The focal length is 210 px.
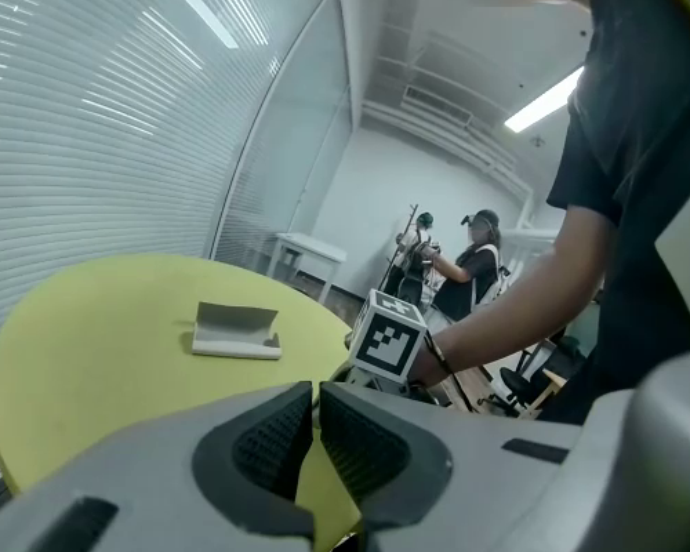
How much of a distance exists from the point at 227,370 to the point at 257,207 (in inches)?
43.42

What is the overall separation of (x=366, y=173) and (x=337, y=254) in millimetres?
1758

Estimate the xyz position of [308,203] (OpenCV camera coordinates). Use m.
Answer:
(-0.390, -0.805, 2.206)

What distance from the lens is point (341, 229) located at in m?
3.047

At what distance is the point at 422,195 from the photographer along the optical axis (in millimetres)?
2944

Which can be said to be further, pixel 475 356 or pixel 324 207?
pixel 324 207

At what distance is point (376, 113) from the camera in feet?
8.231

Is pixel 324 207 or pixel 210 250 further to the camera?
pixel 324 207

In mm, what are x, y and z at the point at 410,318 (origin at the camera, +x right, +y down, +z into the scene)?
(68, 43, 210)

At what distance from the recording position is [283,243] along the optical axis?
159.8 cm

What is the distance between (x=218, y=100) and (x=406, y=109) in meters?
2.687

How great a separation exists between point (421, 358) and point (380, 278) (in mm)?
2966

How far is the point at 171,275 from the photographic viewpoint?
1.448ft

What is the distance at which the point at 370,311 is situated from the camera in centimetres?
20.9

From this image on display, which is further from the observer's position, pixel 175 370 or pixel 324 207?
pixel 324 207

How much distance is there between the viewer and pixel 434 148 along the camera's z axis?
110.81 inches

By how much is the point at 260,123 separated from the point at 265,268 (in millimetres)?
1193

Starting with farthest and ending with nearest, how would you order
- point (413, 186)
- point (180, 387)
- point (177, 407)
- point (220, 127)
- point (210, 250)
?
point (413, 186) > point (210, 250) > point (220, 127) > point (180, 387) > point (177, 407)

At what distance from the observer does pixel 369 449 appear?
64 millimetres

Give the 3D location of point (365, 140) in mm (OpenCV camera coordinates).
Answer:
(343, -2013, 2814)

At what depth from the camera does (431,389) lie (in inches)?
9.51

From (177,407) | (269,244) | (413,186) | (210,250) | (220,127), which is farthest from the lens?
(413,186)

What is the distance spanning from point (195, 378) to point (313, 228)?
2.926 m
